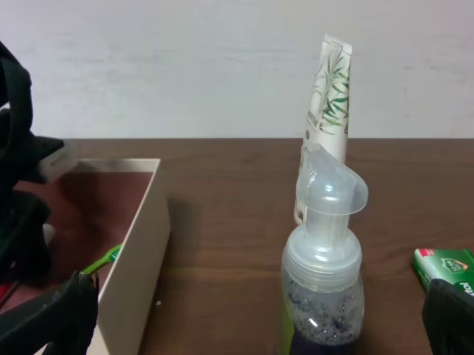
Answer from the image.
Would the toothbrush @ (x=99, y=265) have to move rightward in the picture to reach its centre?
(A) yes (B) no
A
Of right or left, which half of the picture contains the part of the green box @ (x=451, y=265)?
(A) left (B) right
B
